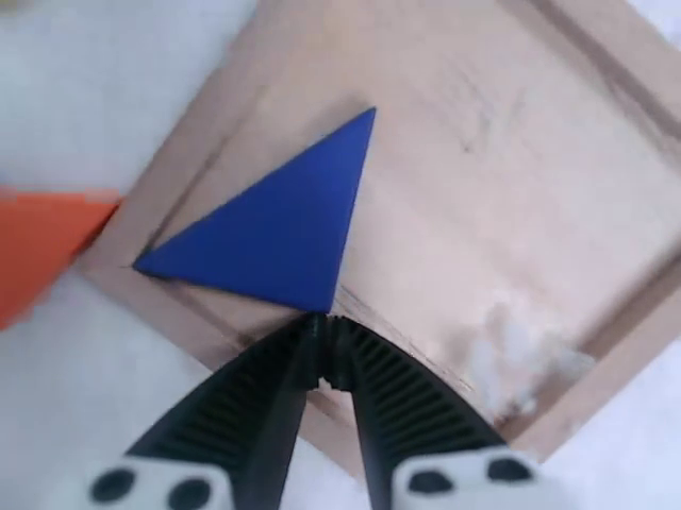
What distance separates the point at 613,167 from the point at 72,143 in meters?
0.125

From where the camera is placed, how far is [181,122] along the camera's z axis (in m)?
0.105

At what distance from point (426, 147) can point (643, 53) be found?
0.164 ft

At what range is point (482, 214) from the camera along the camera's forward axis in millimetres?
119

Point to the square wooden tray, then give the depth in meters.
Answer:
(511,160), 0.115 meters

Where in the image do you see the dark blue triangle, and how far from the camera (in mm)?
[270, 227], 116 mm

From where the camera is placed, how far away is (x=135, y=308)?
0.395 ft

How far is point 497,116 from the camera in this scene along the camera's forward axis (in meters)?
0.112

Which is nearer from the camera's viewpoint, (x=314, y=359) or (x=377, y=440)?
(x=377, y=440)

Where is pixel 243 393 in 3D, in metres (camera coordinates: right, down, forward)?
(-0.022, 0.028, 0.097)

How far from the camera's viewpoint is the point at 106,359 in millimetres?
127

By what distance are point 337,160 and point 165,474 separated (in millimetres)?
72

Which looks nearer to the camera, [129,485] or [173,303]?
[129,485]

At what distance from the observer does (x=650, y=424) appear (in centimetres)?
14.1

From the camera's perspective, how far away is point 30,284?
11.6 centimetres

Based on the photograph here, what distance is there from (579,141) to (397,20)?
51mm

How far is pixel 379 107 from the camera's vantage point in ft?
0.363

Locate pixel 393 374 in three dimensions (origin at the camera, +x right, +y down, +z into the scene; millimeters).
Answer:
(9, 25, 101)
